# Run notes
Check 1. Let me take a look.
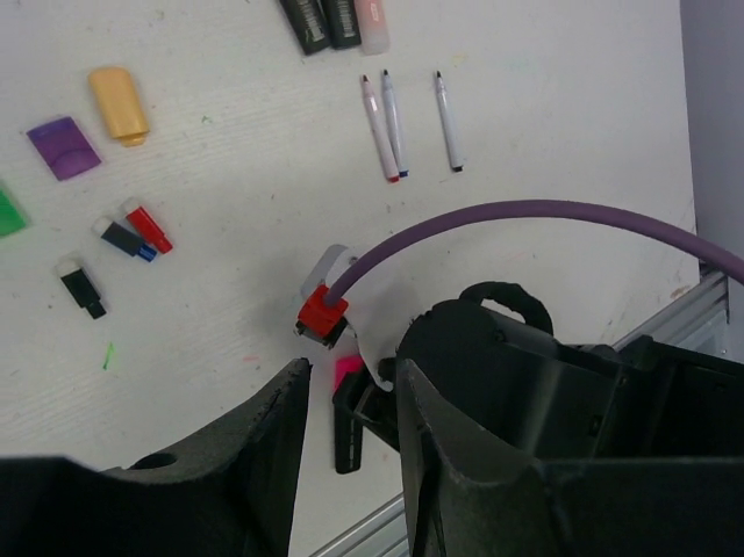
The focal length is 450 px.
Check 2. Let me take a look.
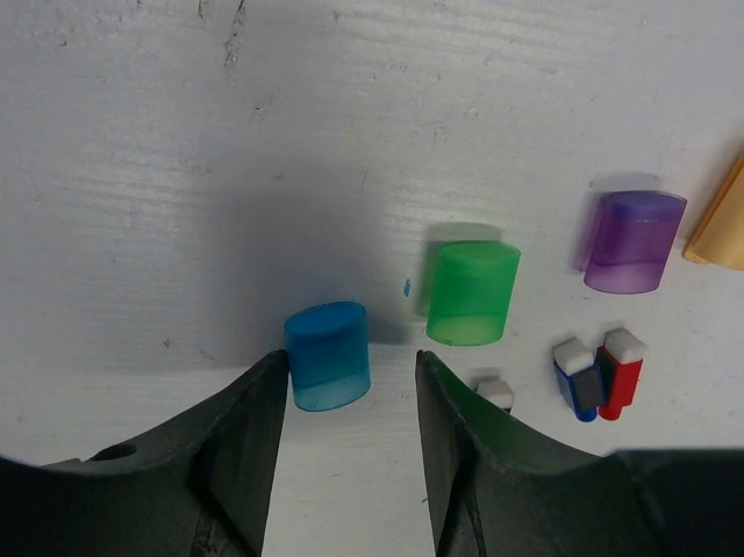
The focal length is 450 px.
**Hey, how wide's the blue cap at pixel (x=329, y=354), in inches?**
Roughly 1.0 inches.

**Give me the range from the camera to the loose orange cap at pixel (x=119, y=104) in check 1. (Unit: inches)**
Maybe 10.8 inches.

